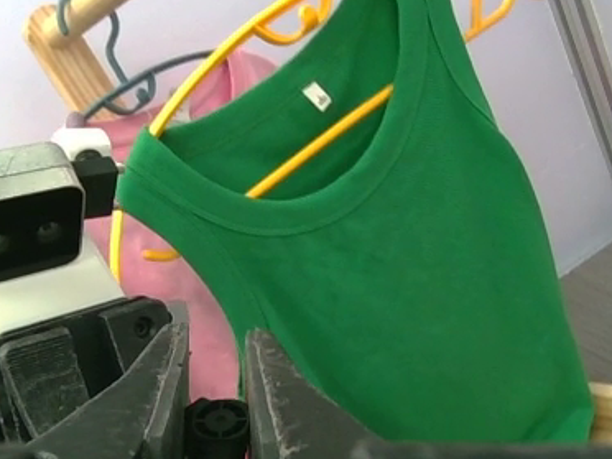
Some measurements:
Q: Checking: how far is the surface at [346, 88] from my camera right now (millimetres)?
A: 446 millimetres
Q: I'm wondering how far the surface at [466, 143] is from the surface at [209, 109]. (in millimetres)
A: 259 millimetres
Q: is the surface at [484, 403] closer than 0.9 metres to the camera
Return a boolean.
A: true
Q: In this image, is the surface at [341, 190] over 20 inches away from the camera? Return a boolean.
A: false
